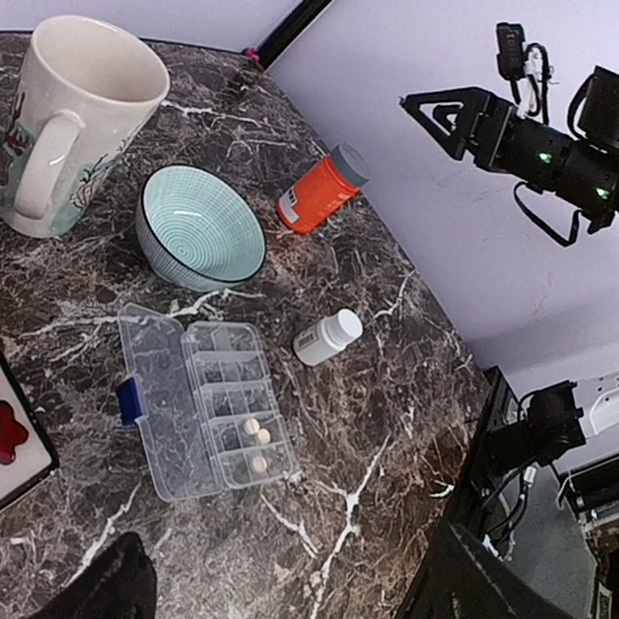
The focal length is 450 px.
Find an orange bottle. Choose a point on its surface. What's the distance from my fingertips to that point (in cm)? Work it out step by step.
Where the fingertips would meet: pixel (294, 554), depth ≈ 9.2 cm
Orange bottle: pixel (336, 177), depth ≈ 45.2 cm
Ahead = object depth - fingertip depth = 45.2 - 9.2 = 36.0 cm
Right of the fingertips ≈ 5.4 cm
Down from the fingertips ≈ -19.9 cm
Straight-line distance = sqrt(ahead^2 + right^2 + down^2) = sqrt(36.0^2 + 5.4^2 + (-19.9)^2) = 41.5 cm
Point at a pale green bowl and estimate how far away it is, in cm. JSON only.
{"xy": [199, 234], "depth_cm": 37.6}
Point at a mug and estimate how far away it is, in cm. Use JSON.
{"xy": [66, 117], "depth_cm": 19.8}
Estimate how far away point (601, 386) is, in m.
0.46
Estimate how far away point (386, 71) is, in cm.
68.0
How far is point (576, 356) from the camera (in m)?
0.66
